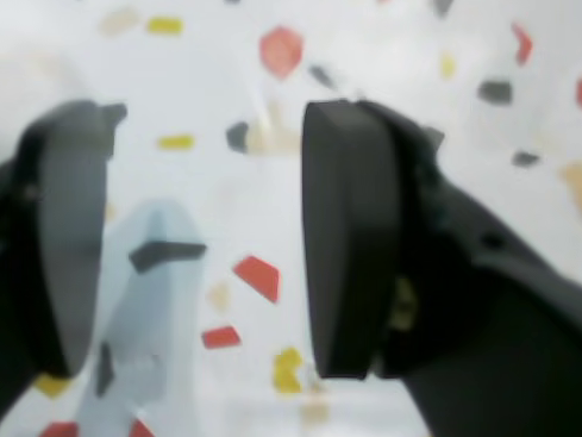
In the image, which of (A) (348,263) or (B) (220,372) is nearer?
(A) (348,263)

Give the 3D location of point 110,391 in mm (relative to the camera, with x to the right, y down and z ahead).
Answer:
(-46, 44, 163)

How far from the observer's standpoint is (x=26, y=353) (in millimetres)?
93

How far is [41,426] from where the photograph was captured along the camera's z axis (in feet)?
0.508

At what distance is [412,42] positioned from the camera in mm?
181

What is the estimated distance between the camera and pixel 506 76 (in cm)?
18.7

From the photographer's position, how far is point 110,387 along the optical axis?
0.163 metres

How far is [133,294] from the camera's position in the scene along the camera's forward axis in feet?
0.543

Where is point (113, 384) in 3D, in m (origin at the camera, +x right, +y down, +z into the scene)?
(-0.046, 0.042, 0.164)

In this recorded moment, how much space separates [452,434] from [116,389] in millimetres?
100

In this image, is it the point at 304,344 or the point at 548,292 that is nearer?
the point at 548,292

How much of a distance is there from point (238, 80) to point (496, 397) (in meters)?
0.114

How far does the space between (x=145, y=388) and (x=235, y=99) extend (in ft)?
0.259

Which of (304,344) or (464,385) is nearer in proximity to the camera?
(464,385)

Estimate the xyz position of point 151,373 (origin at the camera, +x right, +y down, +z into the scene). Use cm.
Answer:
(-3.6, 4.0, 16.7)

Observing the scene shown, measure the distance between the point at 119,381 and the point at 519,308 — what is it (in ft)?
0.384

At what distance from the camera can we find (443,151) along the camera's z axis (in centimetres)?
18.4

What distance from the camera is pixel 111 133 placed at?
0.163m

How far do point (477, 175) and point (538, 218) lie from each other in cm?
2.2

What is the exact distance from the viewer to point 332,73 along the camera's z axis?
17.6 centimetres

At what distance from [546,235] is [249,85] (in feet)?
0.309
